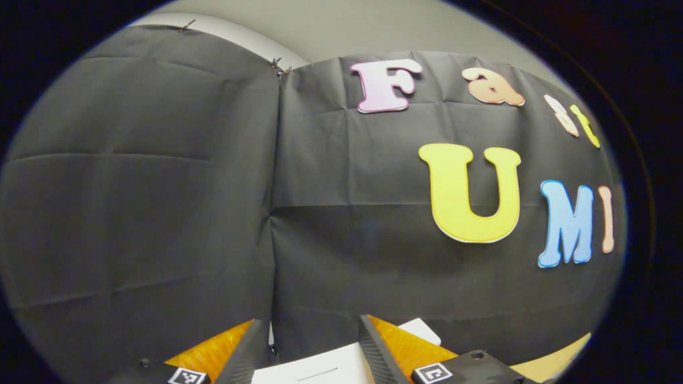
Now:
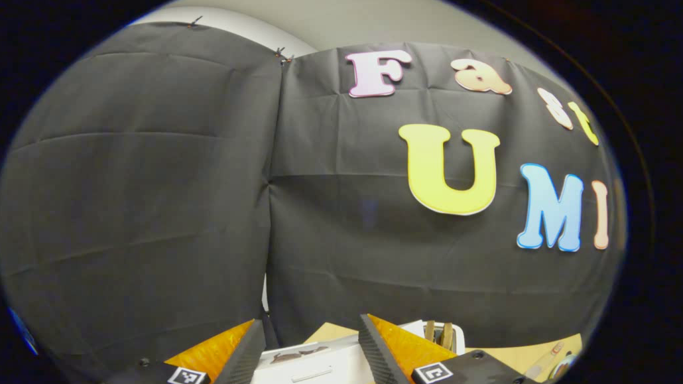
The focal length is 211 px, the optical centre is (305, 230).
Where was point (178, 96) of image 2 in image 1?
[175, 111]
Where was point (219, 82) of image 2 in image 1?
[215, 99]
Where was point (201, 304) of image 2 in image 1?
hidden
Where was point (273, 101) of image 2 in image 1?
[265, 118]
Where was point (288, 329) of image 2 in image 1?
hidden
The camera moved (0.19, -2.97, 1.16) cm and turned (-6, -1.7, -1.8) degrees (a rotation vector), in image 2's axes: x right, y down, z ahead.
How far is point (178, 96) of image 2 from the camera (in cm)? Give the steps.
Same point in image 1: (175, 111)
Lens distortion: too large to triangulate
Depth ~ 41.6 cm
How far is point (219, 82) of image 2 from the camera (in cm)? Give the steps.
Same point in image 1: (215, 99)
Lens distortion: too large to triangulate
Depth ~ 50.4 cm
